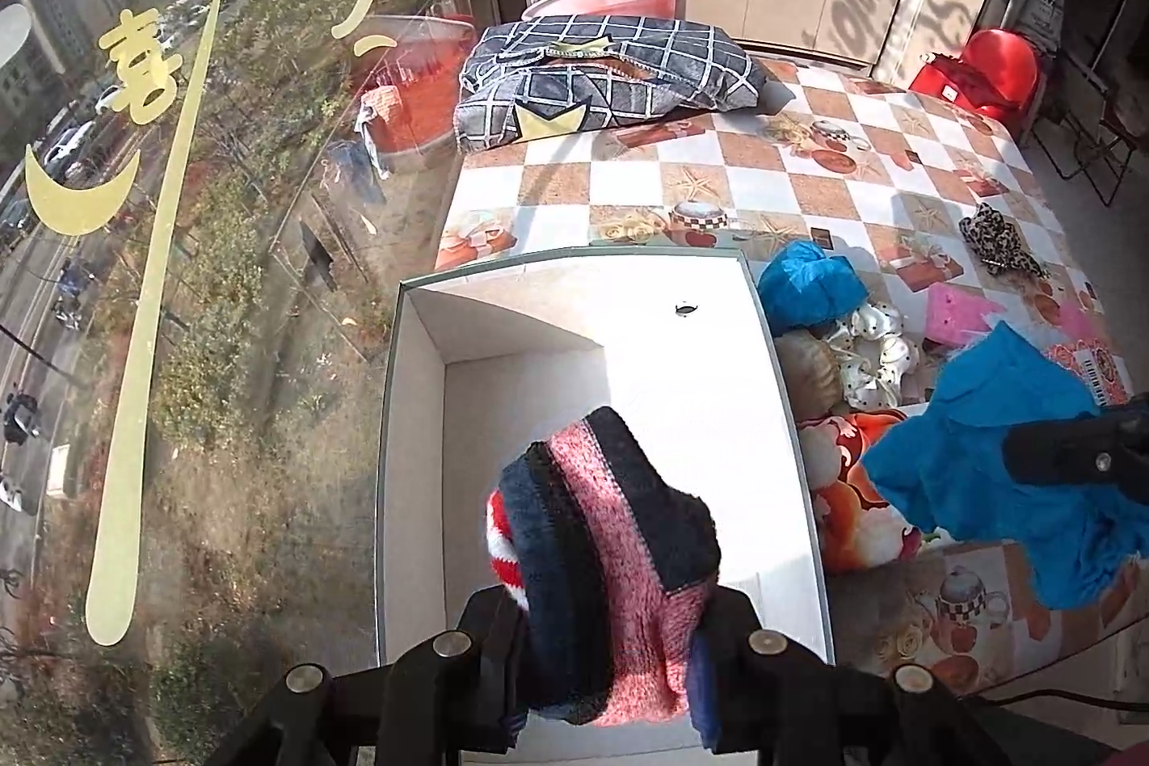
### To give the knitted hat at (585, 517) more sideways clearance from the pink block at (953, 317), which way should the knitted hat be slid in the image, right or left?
left

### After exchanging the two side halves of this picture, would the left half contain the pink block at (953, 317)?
yes

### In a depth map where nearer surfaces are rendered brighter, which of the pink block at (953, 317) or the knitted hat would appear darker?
the pink block

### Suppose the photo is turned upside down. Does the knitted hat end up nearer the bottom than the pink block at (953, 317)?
no

